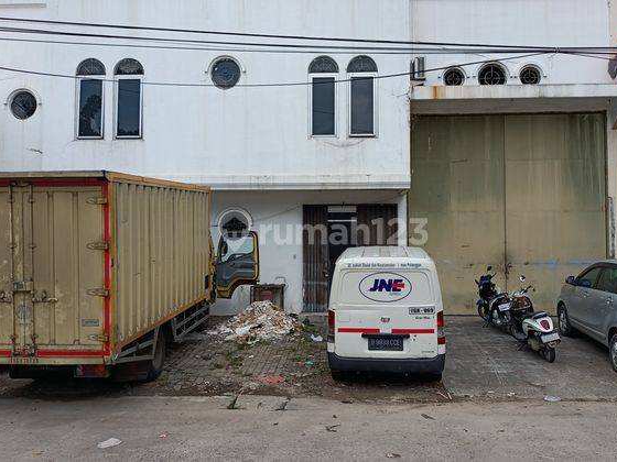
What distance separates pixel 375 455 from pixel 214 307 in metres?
8.30

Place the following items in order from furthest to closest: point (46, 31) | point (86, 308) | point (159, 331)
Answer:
point (46, 31)
point (159, 331)
point (86, 308)

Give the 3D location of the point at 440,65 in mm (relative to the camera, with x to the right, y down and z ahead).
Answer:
(3131, -3939, 12694)

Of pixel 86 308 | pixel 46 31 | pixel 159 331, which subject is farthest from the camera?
pixel 46 31

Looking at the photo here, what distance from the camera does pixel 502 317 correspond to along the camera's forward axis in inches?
407

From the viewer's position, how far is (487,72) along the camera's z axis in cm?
1281

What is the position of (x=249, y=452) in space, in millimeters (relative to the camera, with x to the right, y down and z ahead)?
(-549, 2074, 5040)

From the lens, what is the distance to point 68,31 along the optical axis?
1197 centimetres

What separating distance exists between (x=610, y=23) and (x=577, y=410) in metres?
10.1

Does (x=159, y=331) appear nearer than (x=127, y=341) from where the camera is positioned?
No

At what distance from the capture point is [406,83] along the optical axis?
37.7 ft

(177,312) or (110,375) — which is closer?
(110,375)

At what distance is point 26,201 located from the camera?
6.18 meters

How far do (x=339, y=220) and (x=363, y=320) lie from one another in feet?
19.3

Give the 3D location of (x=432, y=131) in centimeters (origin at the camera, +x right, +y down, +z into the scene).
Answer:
(303, -243, 1303)

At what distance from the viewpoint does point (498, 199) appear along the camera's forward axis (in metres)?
12.9

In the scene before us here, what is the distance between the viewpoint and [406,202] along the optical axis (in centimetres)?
1254

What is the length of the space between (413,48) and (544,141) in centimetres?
390

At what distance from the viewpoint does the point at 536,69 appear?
12655mm

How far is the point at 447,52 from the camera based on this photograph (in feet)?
41.6

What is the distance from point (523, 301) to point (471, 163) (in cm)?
437

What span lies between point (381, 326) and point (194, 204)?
13.6 ft

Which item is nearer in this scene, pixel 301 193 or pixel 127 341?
pixel 127 341
